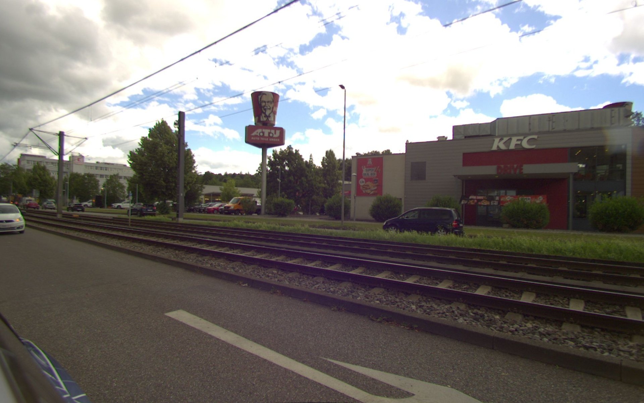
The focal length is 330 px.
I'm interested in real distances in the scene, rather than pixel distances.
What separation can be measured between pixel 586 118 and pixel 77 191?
310 feet

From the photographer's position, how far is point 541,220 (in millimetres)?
21813

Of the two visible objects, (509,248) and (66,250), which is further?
(66,250)

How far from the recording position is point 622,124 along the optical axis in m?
26.6

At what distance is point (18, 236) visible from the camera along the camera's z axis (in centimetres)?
1611

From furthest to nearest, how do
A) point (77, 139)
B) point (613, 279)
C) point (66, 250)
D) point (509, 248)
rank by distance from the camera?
1. point (77, 139)
2. point (66, 250)
3. point (509, 248)
4. point (613, 279)

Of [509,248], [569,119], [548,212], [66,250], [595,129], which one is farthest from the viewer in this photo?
[569,119]

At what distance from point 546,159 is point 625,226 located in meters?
9.79

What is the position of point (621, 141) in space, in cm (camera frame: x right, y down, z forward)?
(2302, -435, 2531)

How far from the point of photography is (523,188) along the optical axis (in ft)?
93.6

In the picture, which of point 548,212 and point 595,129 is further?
point 595,129

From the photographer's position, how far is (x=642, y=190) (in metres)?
24.7

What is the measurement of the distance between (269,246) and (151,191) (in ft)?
122

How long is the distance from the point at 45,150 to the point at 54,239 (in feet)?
64.5

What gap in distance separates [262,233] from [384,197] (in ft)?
48.4

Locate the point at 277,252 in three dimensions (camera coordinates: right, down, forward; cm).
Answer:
(-114, 145, 962)

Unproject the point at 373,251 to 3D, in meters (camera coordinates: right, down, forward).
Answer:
(1.68, 1.49, 9.96)

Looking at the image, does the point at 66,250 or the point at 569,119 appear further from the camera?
the point at 569,119

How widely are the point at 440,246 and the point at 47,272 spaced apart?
35.4ft

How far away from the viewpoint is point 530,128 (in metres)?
29.7

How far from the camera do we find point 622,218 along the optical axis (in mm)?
19251

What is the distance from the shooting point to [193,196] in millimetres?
52221

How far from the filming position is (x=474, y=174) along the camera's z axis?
84.1 feet
